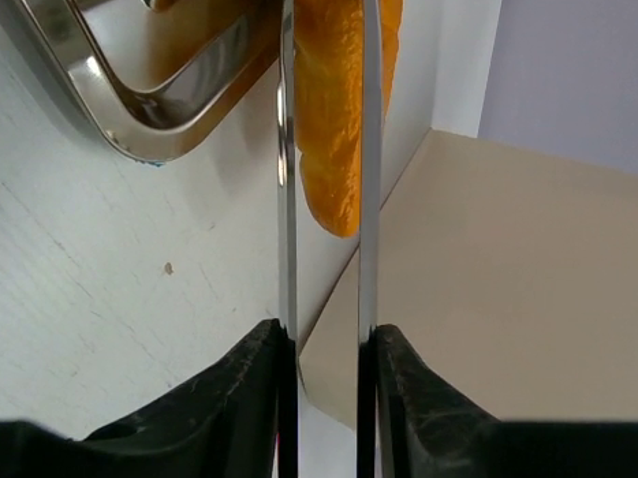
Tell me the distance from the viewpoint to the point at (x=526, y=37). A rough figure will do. roughly 24 in
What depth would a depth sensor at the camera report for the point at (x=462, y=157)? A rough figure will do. roughly 19 in
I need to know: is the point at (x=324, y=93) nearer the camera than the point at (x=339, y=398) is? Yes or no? yes
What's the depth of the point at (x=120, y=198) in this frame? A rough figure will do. roughly 8 in
